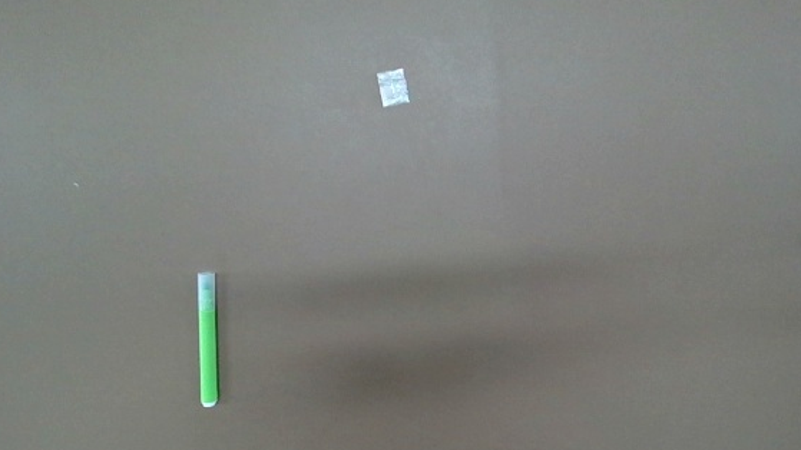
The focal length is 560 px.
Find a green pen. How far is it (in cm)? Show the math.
Position in the image: (205, 278)
Edge pixels: (206, 272), (210, 406)
Size in the image = √((210 - 206)² + (406 - 272)²) = 134 px
True size ≈ 13.0 cm
Depth = focal length × true size / size in the image = 560 × 13.0 / 134 = 54.3 cm
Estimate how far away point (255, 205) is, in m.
0.510
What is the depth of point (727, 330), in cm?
52.9
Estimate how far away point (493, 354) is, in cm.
53.4
